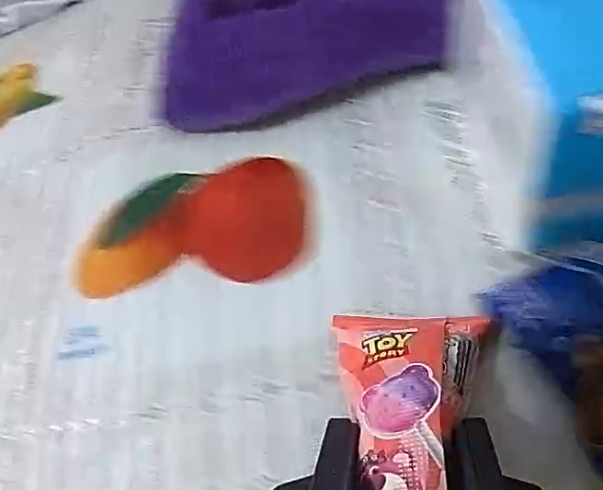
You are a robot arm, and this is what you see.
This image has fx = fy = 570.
Q1. What's the distance from my viewpoint to the tall pink lollipop packet seen at column 405, row 483? No need to be exact.
A1. 10 cm

Q2. Which lies at a shorter distance from the camera: the spot at pixel column 178, row 166 or the spot at pixel column 498, row 77?
A2. the spot at pixel column 498, row 77

Q3. The spot at pixel column 272, row 270 nearer to the lens than the spot at pixel column 130, row 470? True or false?
A3. false

